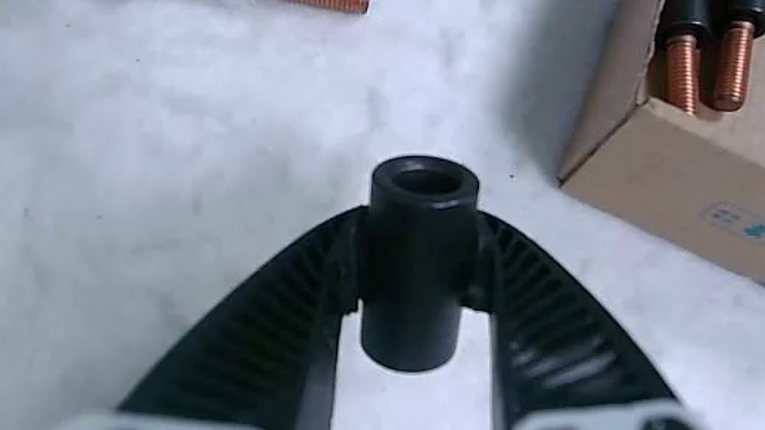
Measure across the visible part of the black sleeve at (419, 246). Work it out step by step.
Real size ≈ 4.2 cm
Edge pixels: (411, 373), (425, 157)
Size in pixels = √((425 - 411)² + (373 - 157)²) = 216 px
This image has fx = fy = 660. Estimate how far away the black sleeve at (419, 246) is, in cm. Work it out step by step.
Distance = focal length × real size / size in pixels = 660 × 4.2 / 216 = 12.8 cm
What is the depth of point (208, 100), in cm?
18.4
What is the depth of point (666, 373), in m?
0.170
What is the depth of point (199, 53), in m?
0.190
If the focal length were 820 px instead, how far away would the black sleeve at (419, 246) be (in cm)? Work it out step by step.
Distance = focal length × real size / size in pixels = 820 × 4.2 / 216 = 15.9 cm
